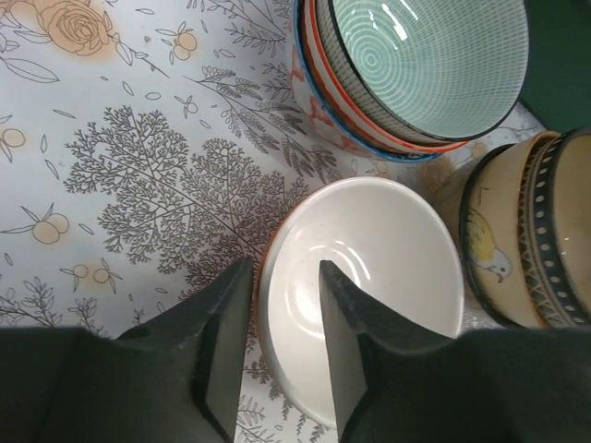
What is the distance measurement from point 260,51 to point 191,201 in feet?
0.326

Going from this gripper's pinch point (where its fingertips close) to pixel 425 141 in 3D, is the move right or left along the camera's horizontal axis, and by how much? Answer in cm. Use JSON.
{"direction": "right", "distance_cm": 6.2}

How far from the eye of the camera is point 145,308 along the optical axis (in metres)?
0.177

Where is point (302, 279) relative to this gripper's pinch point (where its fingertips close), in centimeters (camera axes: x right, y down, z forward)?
(0.9, 1.1, 4.6)

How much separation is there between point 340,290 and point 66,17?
0.180 metres

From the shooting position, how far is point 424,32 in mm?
200

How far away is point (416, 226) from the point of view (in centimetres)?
18.9

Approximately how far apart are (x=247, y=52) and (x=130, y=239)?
12.4 centimetres

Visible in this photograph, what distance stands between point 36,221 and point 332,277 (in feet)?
0.440

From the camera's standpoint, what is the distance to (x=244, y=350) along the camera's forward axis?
0.121m

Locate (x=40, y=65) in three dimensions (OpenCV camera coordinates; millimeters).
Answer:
(-114, -73, 164)

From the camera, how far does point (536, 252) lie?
16.1 cm

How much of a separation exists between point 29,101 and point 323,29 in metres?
0.134

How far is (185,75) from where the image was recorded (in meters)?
0.193

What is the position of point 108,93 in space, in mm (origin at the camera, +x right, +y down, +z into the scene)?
(-88, -64, 176)

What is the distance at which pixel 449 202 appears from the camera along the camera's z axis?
0.212 metres

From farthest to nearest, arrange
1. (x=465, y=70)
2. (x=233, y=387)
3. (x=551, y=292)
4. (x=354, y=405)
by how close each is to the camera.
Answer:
(x=465, y=70)
(x=551, y=292)
(x=233, y=387)
(x=354, y=405)

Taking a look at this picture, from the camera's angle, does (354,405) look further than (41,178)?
No

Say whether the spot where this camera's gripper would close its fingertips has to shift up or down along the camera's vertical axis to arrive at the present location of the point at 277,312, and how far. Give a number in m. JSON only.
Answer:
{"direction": "down", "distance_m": 0.027}

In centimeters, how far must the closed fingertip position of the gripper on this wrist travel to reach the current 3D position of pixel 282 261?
3.7

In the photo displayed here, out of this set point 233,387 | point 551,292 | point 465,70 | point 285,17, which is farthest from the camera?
point 285,17

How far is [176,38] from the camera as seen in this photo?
0.192 meters

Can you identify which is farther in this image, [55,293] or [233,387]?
[55,293]

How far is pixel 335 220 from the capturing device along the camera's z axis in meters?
0.190

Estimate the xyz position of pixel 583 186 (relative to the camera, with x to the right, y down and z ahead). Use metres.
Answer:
(0.175, -0.023, 0.213)

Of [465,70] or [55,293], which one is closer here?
[55,293]

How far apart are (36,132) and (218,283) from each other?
0.120m
